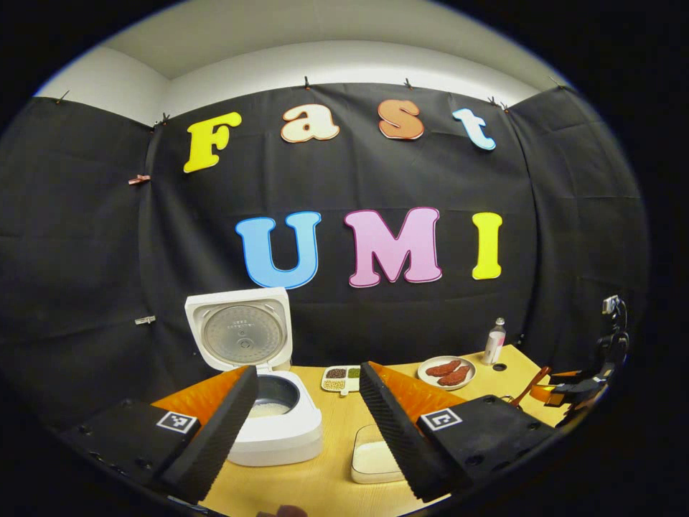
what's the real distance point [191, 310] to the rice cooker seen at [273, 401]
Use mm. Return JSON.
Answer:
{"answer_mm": 359}
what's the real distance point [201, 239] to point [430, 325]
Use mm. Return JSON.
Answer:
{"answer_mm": 1016}
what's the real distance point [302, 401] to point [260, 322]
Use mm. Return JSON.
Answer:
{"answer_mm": 233}
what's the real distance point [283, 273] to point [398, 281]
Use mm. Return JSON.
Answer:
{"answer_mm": 431}
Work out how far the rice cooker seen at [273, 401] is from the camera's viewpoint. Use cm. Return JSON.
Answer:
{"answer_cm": 49}
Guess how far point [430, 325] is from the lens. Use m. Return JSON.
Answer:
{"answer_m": 0.84}
